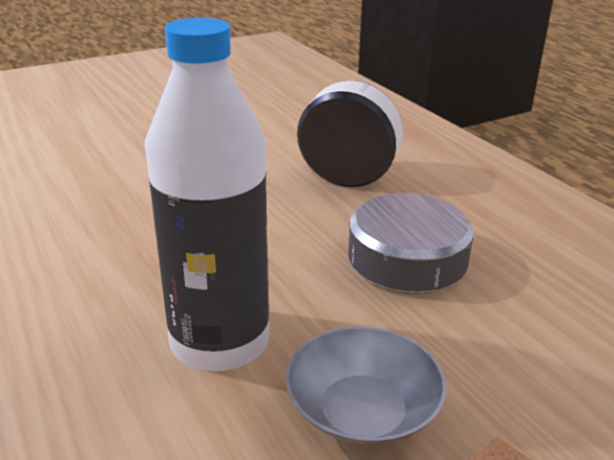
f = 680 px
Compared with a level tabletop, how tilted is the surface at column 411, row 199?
0 degrees.

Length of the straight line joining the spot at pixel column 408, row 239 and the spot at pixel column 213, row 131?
17.7 centimetres.

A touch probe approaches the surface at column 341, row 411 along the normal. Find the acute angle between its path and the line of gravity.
0 degrees.

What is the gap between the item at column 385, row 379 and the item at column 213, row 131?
3.2 centimetres.

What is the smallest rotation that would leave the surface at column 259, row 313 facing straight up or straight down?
90 degrees.

